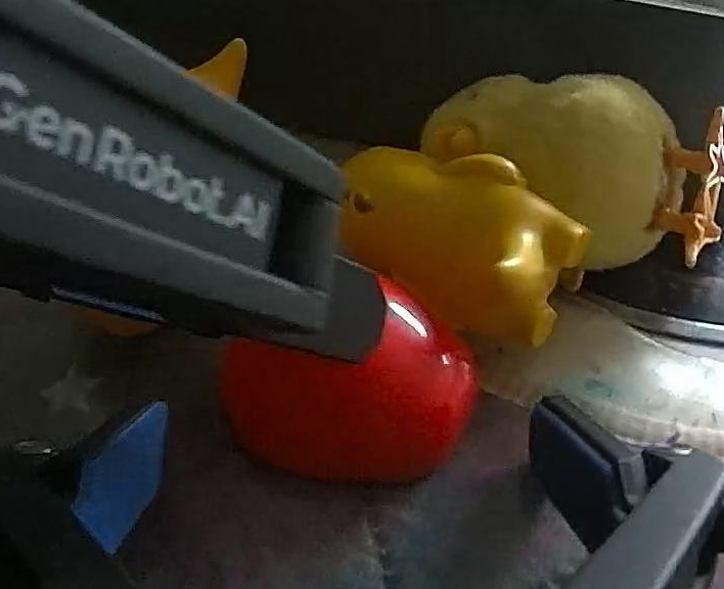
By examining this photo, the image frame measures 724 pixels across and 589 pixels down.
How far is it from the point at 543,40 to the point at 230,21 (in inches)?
4.24

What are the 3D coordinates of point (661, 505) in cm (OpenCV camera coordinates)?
(3.5, 2.6, 8.3)

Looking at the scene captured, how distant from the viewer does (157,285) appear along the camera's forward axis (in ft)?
0.210

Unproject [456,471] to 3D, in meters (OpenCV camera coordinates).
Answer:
(0.021, 0.039, 0.164)

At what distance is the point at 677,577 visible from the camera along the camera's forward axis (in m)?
0.072

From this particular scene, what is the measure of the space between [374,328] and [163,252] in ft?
0.252

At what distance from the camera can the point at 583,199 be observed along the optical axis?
18.6 centimetres

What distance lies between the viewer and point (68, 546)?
71mm

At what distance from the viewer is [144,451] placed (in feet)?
0.395

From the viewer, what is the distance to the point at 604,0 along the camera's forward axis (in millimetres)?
201

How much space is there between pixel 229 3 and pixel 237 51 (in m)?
0.035

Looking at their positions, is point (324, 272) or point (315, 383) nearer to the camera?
point (324, 272)

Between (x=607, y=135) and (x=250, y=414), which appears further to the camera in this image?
(x=607, y=135)

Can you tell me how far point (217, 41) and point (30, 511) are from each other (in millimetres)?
214

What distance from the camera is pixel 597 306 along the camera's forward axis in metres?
0.204

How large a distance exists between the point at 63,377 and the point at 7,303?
0.134 feet

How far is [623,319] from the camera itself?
7.92 inches

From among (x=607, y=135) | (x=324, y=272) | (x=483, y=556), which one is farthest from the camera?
(x=607, y=135)

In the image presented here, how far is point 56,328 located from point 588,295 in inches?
5.87

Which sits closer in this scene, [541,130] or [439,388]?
[439,388]

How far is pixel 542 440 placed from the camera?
0.133 m

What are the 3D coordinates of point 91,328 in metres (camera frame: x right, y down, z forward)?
(-0.074, 0.010, 0.201)

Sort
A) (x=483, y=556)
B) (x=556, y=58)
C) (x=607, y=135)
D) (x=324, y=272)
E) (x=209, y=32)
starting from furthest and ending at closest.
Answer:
(x=209, y=32) → (x=556, y=58) → (x=607, y=135) → (x=483, y=556) → (x=324, y=272)
